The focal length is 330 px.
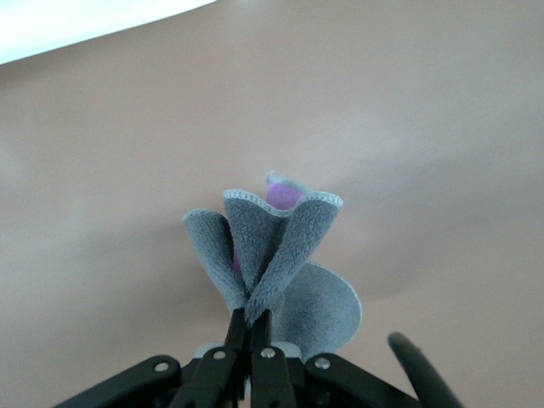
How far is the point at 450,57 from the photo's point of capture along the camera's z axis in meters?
0.374

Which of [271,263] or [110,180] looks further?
[110,180]

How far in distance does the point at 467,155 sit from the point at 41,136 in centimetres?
50.2

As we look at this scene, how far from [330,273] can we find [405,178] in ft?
0.800

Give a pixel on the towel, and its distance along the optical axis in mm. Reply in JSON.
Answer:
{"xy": [272, 246], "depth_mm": 171}

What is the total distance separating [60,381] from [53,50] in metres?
0.401

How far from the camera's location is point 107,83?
38.6 cm

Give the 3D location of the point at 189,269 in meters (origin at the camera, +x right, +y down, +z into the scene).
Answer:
(-0.101, 0.077, 0.390)

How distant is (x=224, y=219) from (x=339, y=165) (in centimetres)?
22.8

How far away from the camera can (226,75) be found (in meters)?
0.381

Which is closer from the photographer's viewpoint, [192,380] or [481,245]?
[192,380]

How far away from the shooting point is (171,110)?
0.385m

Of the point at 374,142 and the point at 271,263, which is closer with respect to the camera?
the point at 271,263

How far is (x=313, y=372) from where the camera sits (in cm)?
10.6

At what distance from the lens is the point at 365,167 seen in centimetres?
37.9

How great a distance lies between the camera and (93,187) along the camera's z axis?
390 mm

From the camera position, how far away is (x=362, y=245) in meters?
0.382

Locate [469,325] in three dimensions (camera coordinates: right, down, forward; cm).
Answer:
(23.0, 14.2, 38.3)
